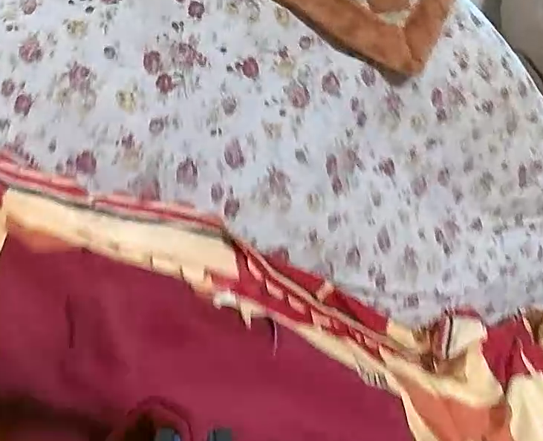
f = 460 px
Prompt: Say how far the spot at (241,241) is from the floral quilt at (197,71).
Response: 20.2 cm

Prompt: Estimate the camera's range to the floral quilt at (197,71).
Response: 48.8 cm

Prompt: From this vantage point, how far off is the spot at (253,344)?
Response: 37.4 cm

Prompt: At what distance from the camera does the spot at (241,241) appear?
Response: 53.3 cm

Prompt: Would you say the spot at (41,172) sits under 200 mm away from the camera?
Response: No

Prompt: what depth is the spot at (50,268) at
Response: 29.0 cm

